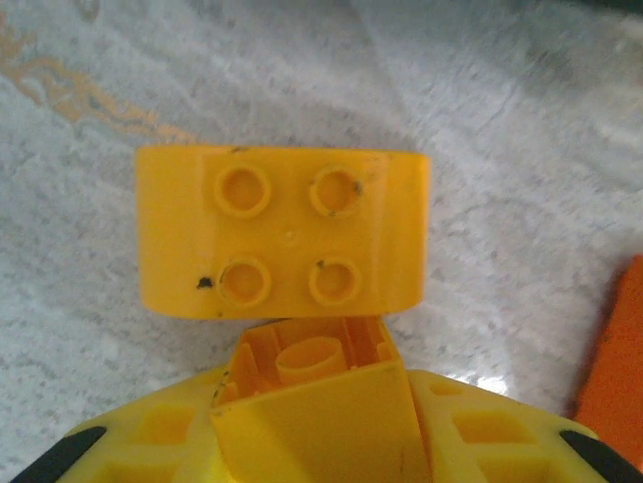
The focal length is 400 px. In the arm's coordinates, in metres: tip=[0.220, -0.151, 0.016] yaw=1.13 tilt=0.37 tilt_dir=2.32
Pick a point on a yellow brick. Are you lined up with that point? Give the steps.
Yellow brick: pixel (312, 396)
Going straight down, the gripper lands at: (331, 390)
Error right in the image ≈ -0.007 m
Error up in the image ≈ 0.012 m
Image right, in the arm's axes = (cos(yaw), sin(yaw)) = (cos(1.13), sin(1.13)) = (0.427, 0.904)
Image up, in the arm's axes = (-sin(yaw), cos(yaw)) = (-0.904, 0.427)
Move = error right * image right + error up * image up = -0.007 * (0.427, 0.904) + 0.012 * (-0.904, 0.427) = (-0.014, -0.001) m
New position = tip + move = (0.220, -0.151) + (-0.014, -0.001) = (0.206, -0.152) m
Length of the move = sqrt((-0.014)^2 + (-0.001)^2) = 0.014 m
Lined up (within 0.02 m)? 0.014 < 0.02, so yes
